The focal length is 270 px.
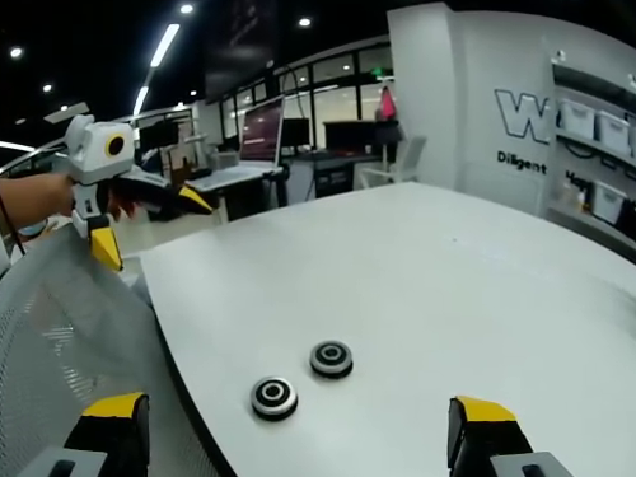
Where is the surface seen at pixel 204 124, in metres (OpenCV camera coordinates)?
(-1.984, -2.102, 4.211)

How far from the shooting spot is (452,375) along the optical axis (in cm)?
23.2

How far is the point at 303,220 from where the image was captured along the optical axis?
26.67 inches

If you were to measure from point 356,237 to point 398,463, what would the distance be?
0.461 metres

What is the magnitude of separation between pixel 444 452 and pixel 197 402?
0.762 feet

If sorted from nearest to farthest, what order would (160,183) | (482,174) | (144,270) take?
(160,183) < (144,270) < (482,174)

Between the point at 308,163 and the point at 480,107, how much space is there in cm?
163.5

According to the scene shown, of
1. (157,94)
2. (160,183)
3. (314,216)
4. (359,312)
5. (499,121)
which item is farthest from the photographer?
(157,94)

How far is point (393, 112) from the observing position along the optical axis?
7.468 feet

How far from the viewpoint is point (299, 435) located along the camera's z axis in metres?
0.181

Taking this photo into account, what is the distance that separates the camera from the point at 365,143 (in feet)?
8.716

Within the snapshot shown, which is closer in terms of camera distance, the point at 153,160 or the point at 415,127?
the point at 415,127

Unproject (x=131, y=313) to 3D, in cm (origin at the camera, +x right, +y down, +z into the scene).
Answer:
(-25.9, 10.0, 29.9)

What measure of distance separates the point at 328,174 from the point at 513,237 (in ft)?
5.895

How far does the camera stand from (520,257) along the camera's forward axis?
48.4 centimetres

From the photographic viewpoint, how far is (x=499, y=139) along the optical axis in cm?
185.0

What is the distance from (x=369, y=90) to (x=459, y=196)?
2.762m

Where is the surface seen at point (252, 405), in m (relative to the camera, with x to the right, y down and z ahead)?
(-0.057, 0.147, 0.201)

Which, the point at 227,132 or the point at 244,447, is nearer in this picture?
the point at 244,447

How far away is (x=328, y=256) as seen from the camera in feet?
1.615

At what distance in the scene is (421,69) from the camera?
1959 millimetres

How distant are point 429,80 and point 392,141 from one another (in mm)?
708

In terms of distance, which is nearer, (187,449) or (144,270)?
(187,449)
